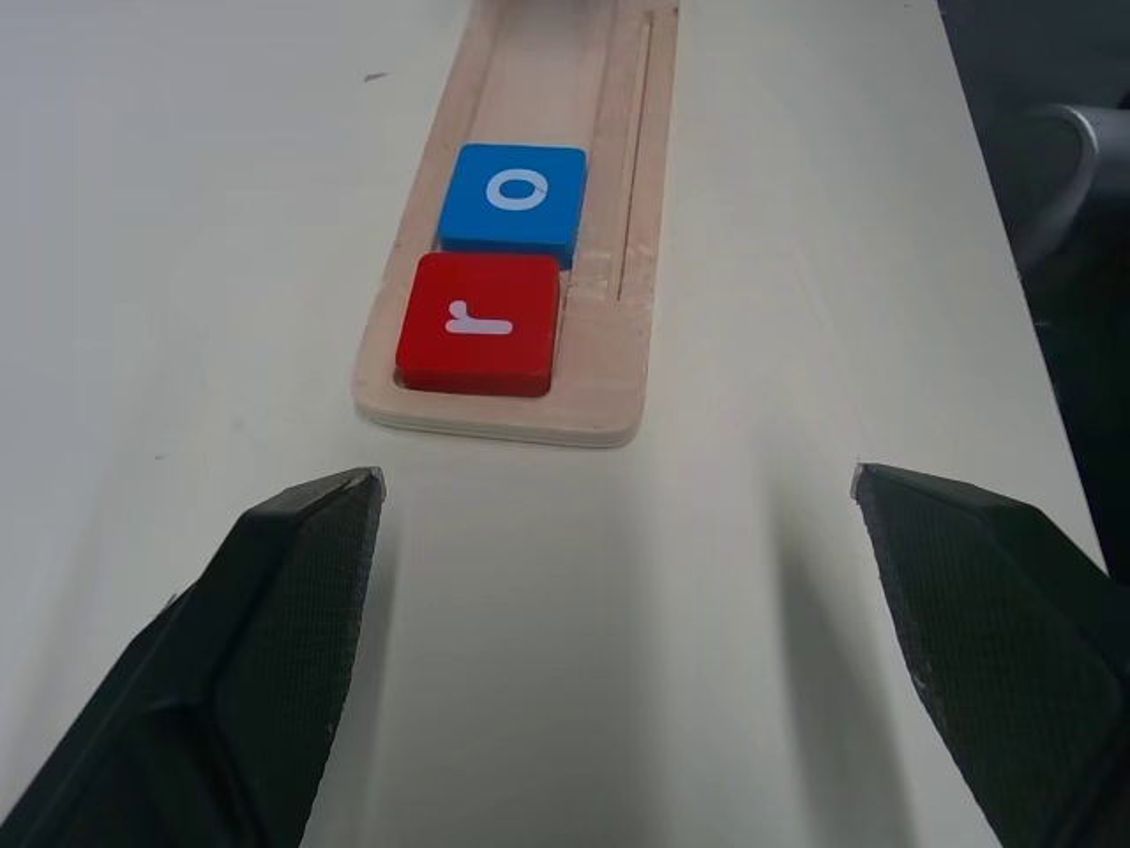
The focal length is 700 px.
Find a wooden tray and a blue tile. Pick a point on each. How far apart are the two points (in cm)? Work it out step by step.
Wooden tray: at (548, 71), depth ~ 17.4 cm
Blue tile: at (516, 198), depth ~ 14.3 cm
Difference across the image ~ 4.3 cm
Depth difference = 17.4 - 14.3 = 3.1 cm
Distance = sqrt(difference across the image**2 + depth difference**2) = sqrt(4.3**2 + 3.1**2) = 5.3 cm
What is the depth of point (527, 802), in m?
0.101
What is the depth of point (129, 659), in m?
0.061
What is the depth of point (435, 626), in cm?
11.4
